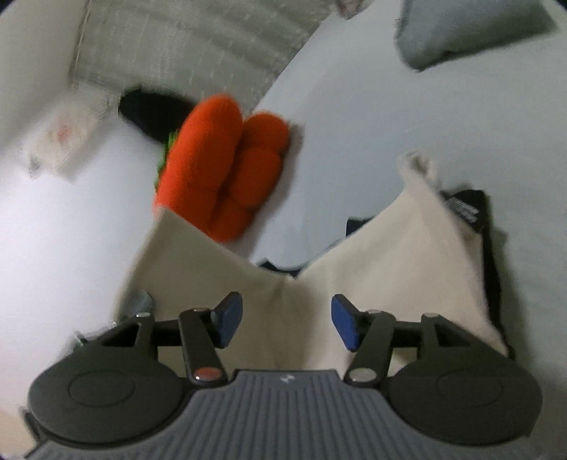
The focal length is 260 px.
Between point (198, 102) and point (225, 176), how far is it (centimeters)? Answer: My estimate is 217.8 centimeters.
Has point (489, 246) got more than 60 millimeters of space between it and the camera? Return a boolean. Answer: true
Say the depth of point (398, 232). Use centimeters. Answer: I'd say 18.5 centimeters.
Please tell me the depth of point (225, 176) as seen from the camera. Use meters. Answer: That's 0.476 meters.
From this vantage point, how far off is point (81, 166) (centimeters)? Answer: Estimated at 174.2 centimeters.
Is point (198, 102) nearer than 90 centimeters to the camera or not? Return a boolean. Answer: false
